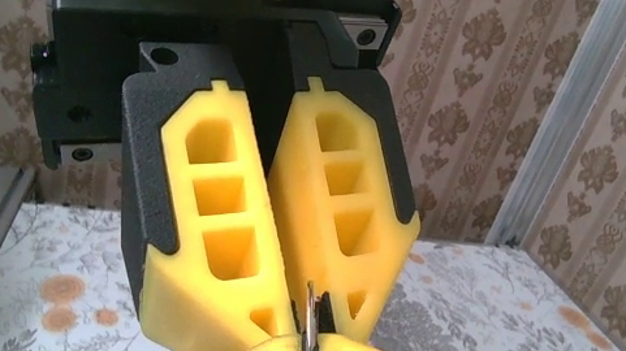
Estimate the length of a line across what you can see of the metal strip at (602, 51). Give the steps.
Actual span: about 5.5 cm
Endpoints: (580, 40), (616, 58)
Apparent span = sqrt((616 - 580)^2 + (58 - 40)^2) = 40 px
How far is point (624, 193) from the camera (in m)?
0.68
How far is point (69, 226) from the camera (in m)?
0.56
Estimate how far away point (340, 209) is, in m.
0.11
